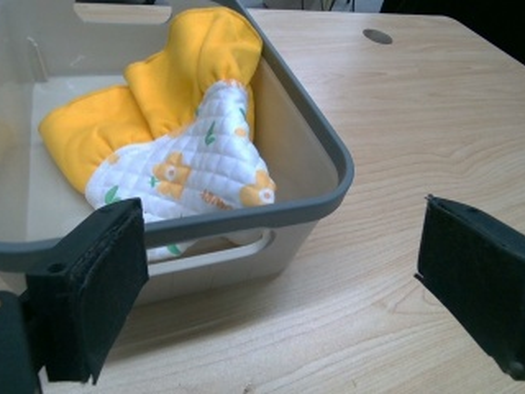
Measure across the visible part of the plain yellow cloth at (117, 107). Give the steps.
True span ≈ 17.0 cm
Edges: (41, 136), (259, 54)
Span in the image = √((259 − 41)² + (136 − 54)²) = 233 px
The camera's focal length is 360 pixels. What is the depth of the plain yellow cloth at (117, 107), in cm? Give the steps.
Depth = focal length × true span / span in the image = 360 × 17.0 / 233 = 26.3 cm
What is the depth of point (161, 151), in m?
0.237
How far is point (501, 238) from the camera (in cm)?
7.2
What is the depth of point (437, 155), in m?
0.373
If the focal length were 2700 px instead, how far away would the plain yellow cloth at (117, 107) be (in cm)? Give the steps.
Depth = focal length × true span / span in the image = 2700 × 17.0 / 233 = 197.0 cm
